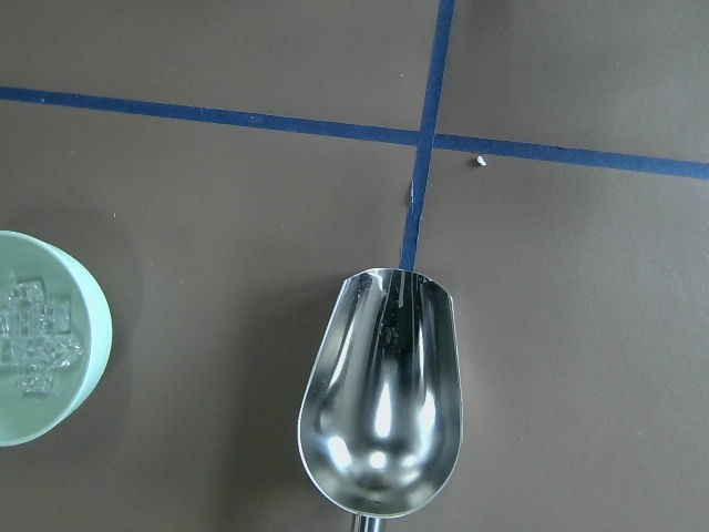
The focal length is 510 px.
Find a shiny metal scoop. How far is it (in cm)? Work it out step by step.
Pixel: (380, 435)
Edge pixels: (304, 399), (460, 399)
Apparent size = 460 - 304 = 156 px
Real size ~ 9.8 cm
Depth = focal length * real size / apparent size = 510 * 9.8 / 156 = 32.0 cm
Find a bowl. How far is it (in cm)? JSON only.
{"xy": [28, 259], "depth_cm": 36.6}
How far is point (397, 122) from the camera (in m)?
0.349
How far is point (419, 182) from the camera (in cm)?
34.6
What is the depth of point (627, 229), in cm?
32.9
